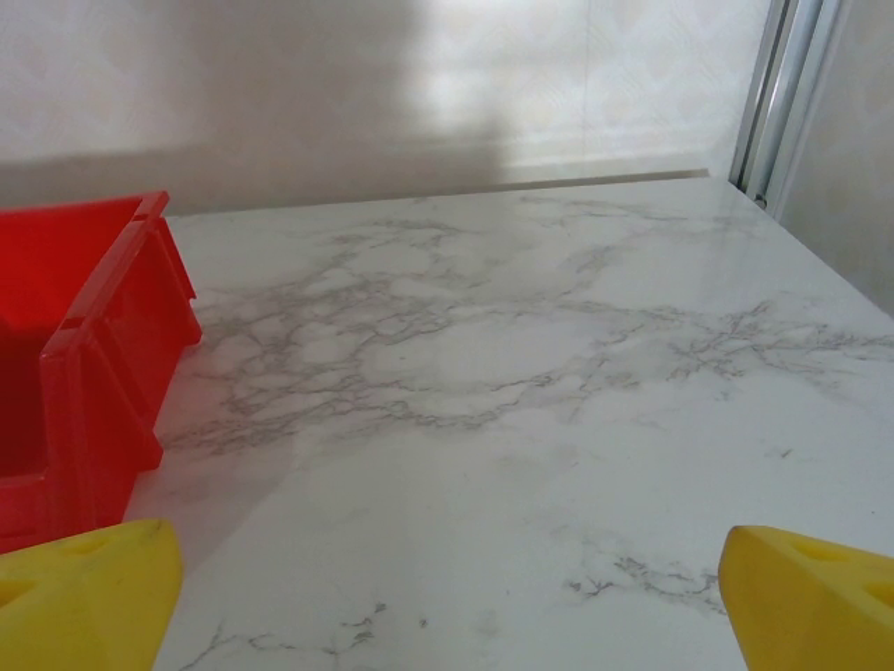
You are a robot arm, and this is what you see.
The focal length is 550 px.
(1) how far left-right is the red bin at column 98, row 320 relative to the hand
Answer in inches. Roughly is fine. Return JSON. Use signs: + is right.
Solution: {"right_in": -5}
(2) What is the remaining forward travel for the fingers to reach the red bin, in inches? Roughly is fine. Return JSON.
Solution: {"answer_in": 5}
